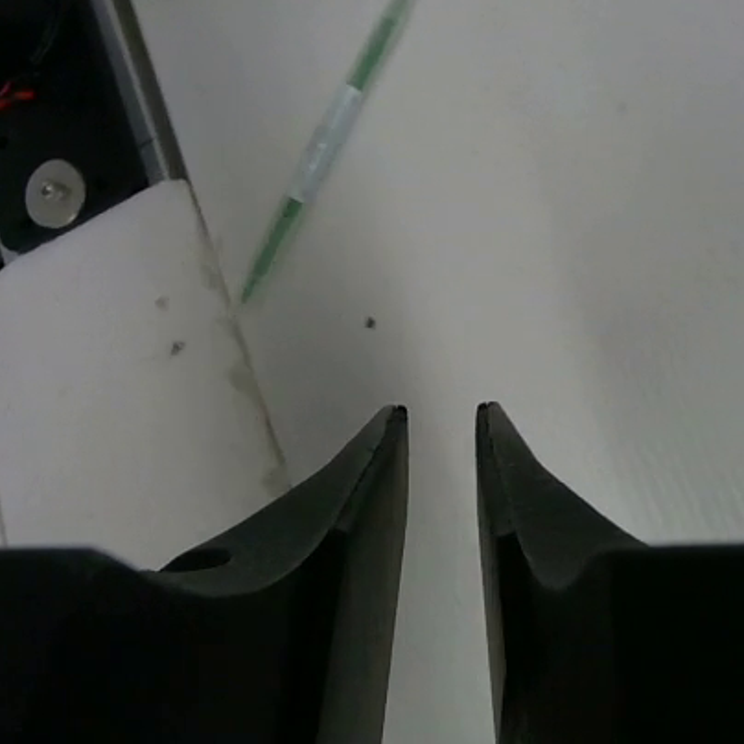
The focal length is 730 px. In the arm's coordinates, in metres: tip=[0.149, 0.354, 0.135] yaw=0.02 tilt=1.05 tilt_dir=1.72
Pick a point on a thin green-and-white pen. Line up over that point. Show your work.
Thin green-and-white pen: at (326, 146)
Going straight down, the gripper lands at: (527, 430)
Gap right in the image ≈ -0.076 m
Gap up in the image ≈ 0.113 m
Image right, in the arm's axes = (cos(yaw), sin(yaw)) = (cos(0.02), sin(0.02)) = (1.000, 0.020)
Image up, in the arm's axes = (-sin(yaw), cos(yaw)) = (-0.020, 1.000)
Move = gap right · image right + gap up · image up = -0.076 · (1.000, 0.020) + 0.113 · (-0.020, 1.000) = (-0.078, 0.111) m
Target = tip + move = (0.149, 0.354) + (-0.078, 0.111) = (0.071, 0.465) m
Distance to move = √((-0.078)² + 0.111²) = 0.136 m
Lined up already (within 0.02 m)? 0.136 ≥ 0.02, so no
